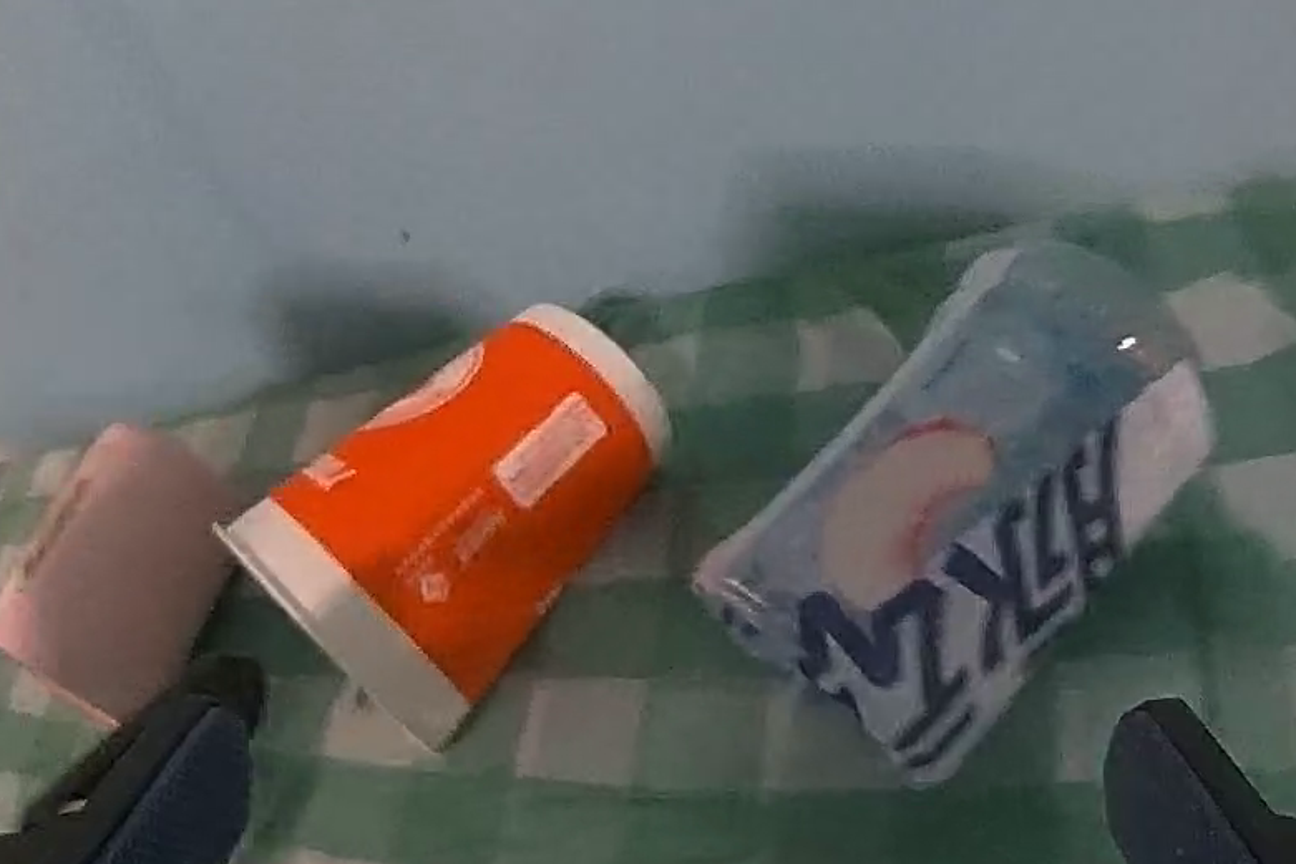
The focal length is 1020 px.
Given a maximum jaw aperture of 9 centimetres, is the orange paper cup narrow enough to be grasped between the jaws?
Yes.
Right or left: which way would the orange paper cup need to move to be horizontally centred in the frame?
Right.
